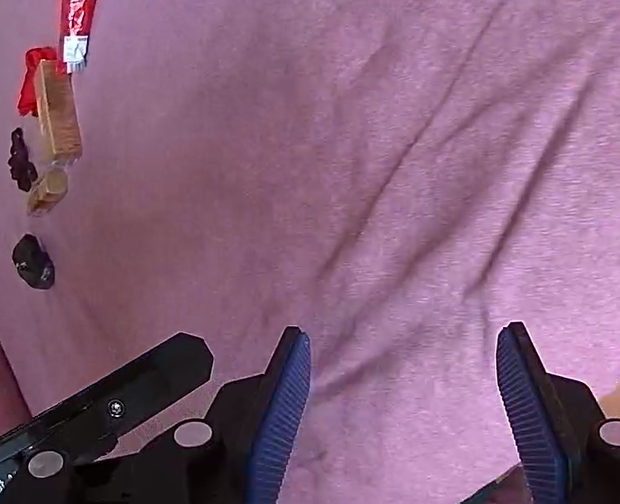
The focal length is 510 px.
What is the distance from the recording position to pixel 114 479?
0.263 feet

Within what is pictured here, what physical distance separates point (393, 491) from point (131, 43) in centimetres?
40.9

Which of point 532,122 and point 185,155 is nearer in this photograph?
point 532,122

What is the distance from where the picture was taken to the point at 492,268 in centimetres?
20.2

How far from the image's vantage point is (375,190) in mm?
247

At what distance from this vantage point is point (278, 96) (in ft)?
0.950

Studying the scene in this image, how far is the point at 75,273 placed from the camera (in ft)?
1.861

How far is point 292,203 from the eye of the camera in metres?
0.288

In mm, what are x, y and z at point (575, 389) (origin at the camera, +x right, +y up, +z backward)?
(51, -28, -88)

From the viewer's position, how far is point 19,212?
2.344 feet

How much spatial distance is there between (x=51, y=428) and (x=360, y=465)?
189mm

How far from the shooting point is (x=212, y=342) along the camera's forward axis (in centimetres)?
36.6

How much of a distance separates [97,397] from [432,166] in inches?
6.57

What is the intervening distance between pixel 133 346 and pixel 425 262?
0.345m

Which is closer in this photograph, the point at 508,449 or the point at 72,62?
the point at 508,449

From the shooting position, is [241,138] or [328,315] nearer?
[328,315]

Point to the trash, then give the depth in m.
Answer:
[60, 101], 0.514 m

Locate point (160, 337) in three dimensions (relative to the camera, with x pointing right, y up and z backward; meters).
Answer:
(-0.130, -0.074, -0.423)
